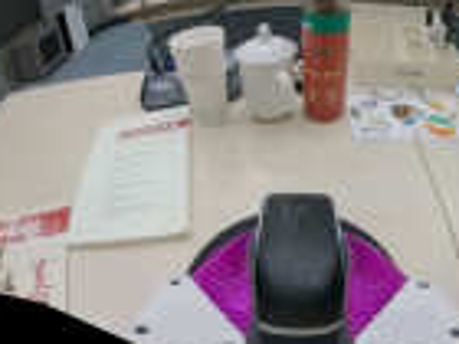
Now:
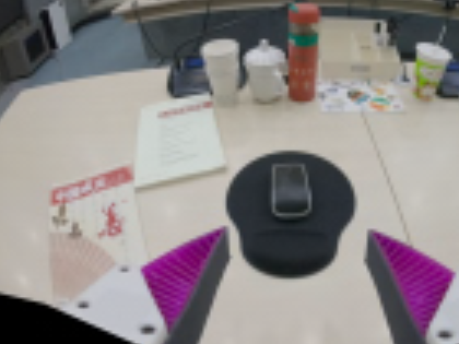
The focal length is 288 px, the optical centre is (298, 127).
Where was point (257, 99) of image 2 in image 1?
[255, 117]
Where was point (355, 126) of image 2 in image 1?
[407, 163]
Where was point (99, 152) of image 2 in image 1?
[46, 181]
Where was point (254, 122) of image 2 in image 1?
[246, 154]
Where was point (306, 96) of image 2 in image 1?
[331, 113]
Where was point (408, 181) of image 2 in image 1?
out of view
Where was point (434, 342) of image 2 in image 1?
on the gripper
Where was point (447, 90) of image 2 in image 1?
out of view
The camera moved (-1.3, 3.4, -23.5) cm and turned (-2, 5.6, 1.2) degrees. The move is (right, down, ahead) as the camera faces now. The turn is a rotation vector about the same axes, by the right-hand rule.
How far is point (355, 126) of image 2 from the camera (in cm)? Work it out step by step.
Same point in image 1: (407, 163)
Lens distortion: too large to triangulate
Depth ~ 61.1 cm
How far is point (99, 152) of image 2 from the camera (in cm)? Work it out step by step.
Same point in image 1: (46, 181)
Lens distortion: too large to triangulate
Depth ~ 52.5 cm
